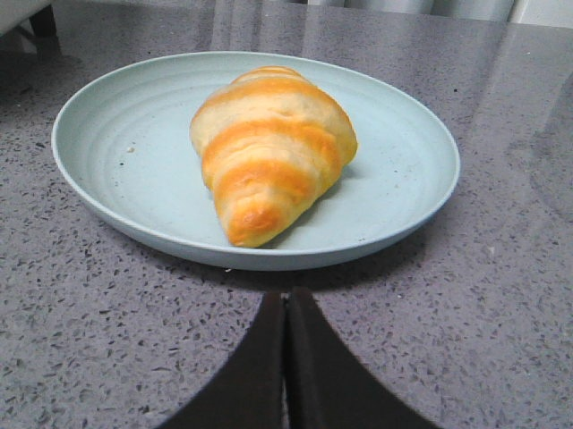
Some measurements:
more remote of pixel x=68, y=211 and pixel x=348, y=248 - Pixel x=68, y=211
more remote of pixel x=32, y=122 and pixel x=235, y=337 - Pixel x=32, y=122
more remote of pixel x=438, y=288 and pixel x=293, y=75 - Pixel x=293, y=75
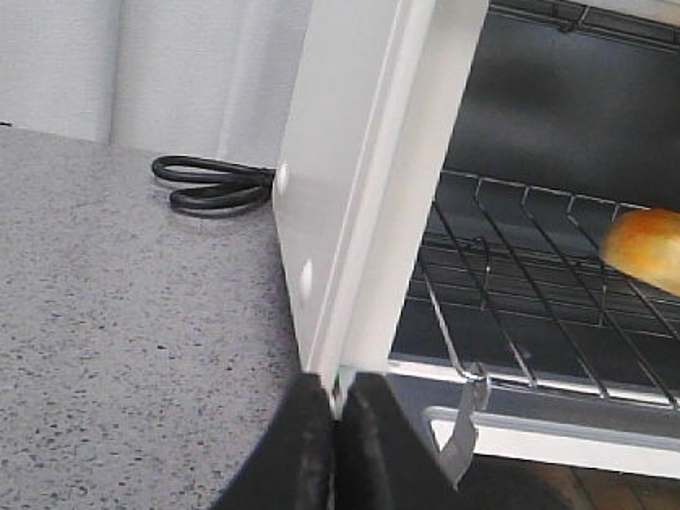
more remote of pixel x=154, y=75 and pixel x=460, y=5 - Pixel x=154, y=75
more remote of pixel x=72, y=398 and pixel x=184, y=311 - Pixel x=184, y=311
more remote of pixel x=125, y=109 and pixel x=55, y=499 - Pixel x=125, y=109
